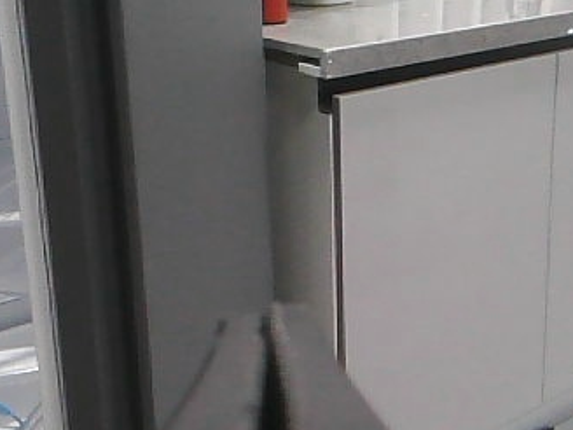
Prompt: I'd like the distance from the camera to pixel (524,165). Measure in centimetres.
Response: 158.2 cm

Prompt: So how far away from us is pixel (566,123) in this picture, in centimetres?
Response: 162.6 cm

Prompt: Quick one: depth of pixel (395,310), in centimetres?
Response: 144.7 cm

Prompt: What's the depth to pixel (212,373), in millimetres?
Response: 95 mm

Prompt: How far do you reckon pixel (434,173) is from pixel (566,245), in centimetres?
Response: 40.8 cm

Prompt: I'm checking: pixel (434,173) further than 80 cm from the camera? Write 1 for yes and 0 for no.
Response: 1

